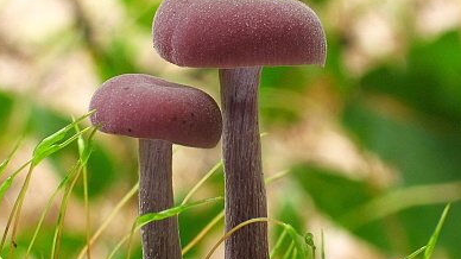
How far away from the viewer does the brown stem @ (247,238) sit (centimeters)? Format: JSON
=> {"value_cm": 13}
